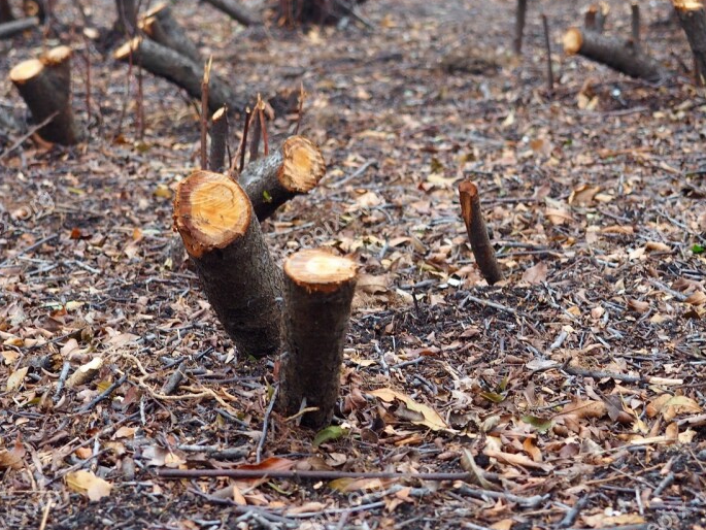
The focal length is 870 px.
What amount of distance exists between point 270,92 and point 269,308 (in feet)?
13.7

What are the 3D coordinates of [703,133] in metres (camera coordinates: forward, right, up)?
(5.54, 2.24, 0.84)

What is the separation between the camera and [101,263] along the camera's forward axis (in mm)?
4249

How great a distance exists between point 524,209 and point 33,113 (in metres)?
3.19

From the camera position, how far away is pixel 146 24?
658 cm

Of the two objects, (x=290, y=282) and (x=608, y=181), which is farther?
(x=608, y=181)

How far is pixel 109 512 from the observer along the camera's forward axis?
7.82ft

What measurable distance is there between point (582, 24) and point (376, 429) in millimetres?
6971

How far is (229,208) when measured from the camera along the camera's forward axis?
9.19 ft

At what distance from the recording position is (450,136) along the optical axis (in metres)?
5.89

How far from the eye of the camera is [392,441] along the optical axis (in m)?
2.76

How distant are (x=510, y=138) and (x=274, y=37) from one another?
391cm

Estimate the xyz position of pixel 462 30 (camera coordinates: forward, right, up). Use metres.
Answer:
(8.85, 1.12, 2.40)

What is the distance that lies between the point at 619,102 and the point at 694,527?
455 centimetres

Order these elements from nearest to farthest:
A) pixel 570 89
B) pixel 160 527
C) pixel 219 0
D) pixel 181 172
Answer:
pixel 160 527, pixel 181 172, pixel 570 89, pixel 219 0

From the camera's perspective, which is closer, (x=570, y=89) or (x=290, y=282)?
(x=290, y=282)

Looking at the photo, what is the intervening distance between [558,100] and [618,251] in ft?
8.97

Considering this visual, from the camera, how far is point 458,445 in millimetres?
2718

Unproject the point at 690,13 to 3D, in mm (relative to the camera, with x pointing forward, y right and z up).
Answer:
(4666, 1817, 1353)

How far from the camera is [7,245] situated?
14.5 ft

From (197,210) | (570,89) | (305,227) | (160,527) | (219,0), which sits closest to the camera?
(160,527)

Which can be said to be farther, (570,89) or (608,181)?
(570,89)

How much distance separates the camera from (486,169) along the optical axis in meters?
5.22
